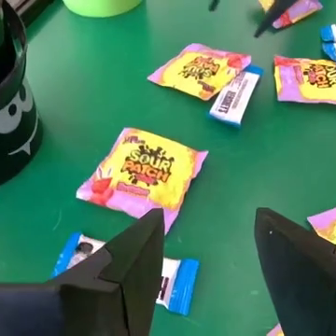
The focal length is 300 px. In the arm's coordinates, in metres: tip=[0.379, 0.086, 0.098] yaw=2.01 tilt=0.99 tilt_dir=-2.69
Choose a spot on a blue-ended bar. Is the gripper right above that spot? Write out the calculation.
Blue-ended bar: at (182, 285)
Spot straight below the gripper: (206, 297)
Error right in the picture ≈ -0.015 m
Error up in the picture ≈ 0.005 m
Picture right, in the arm's axes = (cos(yaw), sin(yaw)) = (cos(2.01), sin(2.01)) = (-0.425, 0.905)
Picture up, in the arm's axes = (-sin(yaw), cos(yaw)) = (-0.905, -0.425)
Move = error right · picture right + error up · picture up = -0.015 · (-0.425, 0.905) + 0.005 · (-0.905, -0.425) = (0.002, -0.016) m
New position = tip + move = (0.379, 0.086) + (0.002, -0.016) = (0.381, 0.070) m
Length of the move = √(0.002² + (-0.016)²) = 0.016 m
Lined up (within 0.02 m)? 0.016 < 0.02, so yes
